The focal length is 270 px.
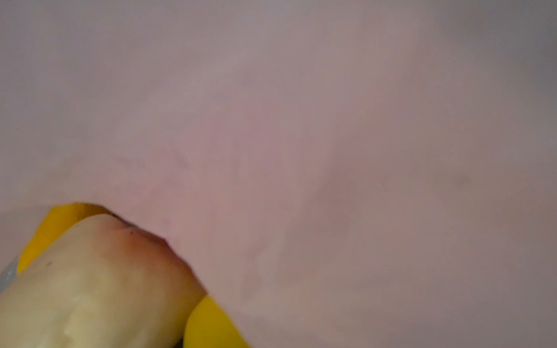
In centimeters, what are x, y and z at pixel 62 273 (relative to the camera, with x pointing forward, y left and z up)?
(7.8, 6.1, -2.7)

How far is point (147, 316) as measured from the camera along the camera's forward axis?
0.078 metres

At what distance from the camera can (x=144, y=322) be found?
0.254 feet

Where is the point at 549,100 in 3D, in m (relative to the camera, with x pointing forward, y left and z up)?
(0.122, -0.130, 0.033)

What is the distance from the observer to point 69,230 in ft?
0.291

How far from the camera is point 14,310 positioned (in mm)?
75

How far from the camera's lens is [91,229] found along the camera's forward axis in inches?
3.40

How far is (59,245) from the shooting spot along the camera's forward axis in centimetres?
8.4

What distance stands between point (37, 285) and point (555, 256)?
0.647 ft

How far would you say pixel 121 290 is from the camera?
7.8 centimetres

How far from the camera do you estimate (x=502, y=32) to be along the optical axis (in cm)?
12.9

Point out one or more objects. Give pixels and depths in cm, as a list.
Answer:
- cream fake fruit (74, 321): 7.2 cm
